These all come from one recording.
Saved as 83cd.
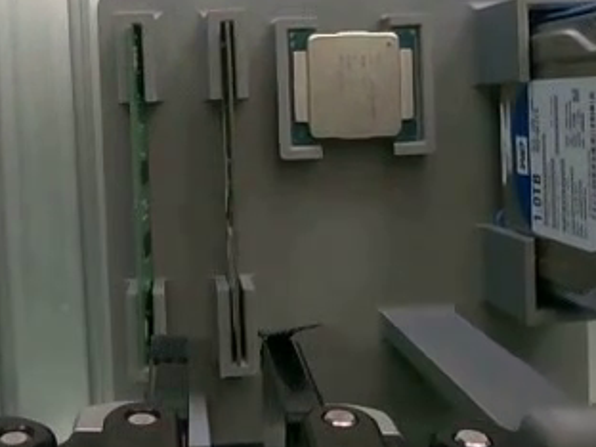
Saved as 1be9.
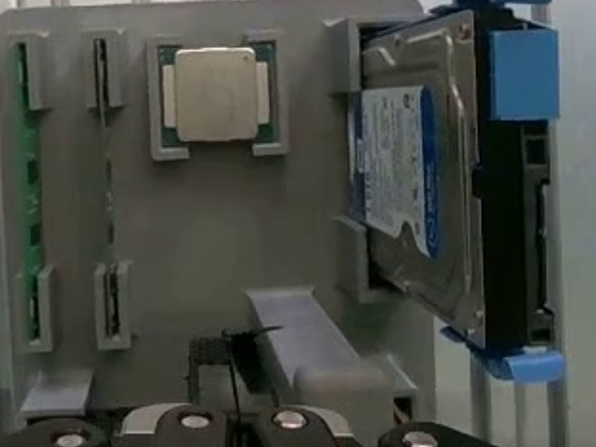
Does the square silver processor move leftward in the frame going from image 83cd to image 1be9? yes
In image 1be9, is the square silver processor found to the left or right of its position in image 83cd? left
